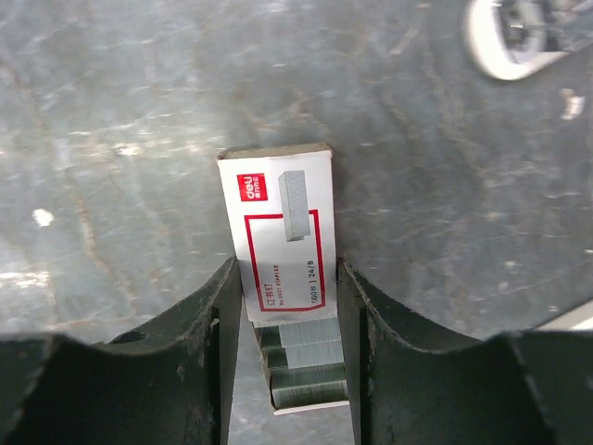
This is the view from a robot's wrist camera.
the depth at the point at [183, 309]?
9cm
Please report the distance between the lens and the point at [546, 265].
15cm
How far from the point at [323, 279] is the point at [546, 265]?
10cm
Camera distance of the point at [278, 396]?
17cm
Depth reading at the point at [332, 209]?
13cm
